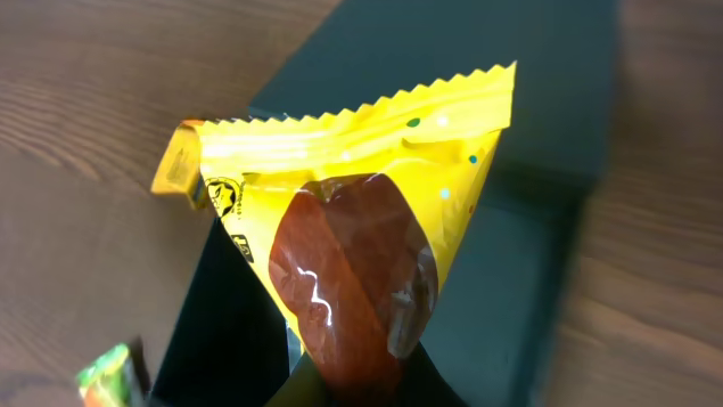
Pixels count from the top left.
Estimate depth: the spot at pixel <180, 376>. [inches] 8.7 in
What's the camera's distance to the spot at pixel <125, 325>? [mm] 323 mm
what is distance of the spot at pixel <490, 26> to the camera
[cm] 27.9 cm
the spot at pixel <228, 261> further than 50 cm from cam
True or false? False
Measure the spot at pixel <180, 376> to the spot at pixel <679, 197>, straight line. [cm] 32.1 cm
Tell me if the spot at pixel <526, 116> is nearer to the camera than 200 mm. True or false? False
